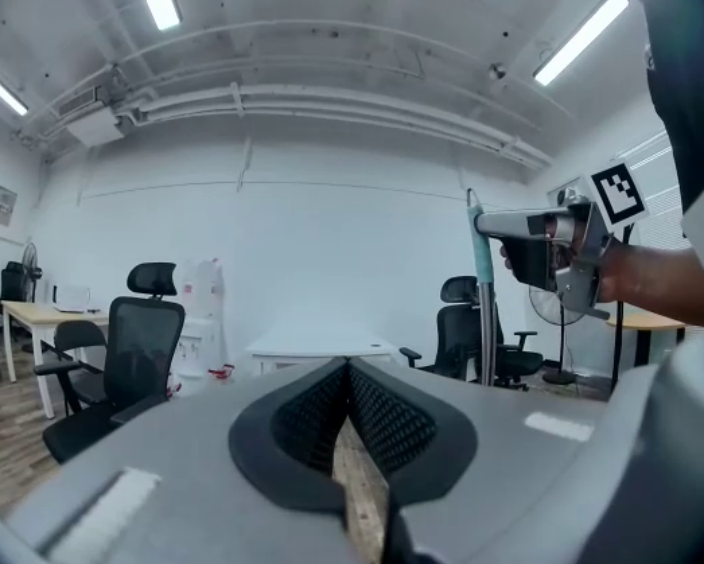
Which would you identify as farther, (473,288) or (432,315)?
(432,315)

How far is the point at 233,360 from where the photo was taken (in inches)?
58.99

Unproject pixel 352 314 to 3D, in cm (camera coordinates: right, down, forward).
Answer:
(0.1, 27.2, 170.0)

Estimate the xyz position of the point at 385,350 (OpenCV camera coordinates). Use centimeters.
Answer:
(20.0, 40.9, 118.1)

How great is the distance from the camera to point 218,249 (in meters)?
1.53

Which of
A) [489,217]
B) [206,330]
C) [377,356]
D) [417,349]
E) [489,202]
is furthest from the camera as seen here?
[489,202]

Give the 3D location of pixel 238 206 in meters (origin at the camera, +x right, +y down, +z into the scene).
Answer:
(-1.011, -0.665, 1.586)

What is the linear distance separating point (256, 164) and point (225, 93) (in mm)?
710

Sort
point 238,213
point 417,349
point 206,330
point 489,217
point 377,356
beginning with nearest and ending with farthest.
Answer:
1. point 489,217
2. point 377,356
3. point 206,330
4. point 238,213
5. point 417,349

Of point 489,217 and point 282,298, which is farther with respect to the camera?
point 282,298

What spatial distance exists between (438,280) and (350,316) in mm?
901

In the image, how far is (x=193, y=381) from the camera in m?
1.18

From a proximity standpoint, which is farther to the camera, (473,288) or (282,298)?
(282,298)

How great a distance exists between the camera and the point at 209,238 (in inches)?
59.78

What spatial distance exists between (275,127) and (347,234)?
1441mm

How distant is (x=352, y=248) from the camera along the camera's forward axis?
173.9cm

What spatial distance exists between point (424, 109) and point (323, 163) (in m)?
1.07

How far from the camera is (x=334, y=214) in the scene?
5.692ft

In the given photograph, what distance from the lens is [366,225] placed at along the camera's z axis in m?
1.78

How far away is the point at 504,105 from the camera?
5.288 ft

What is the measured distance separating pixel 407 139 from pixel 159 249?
9.315 feet

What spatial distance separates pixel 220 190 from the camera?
5.124 feet

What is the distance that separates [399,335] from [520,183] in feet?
9.39
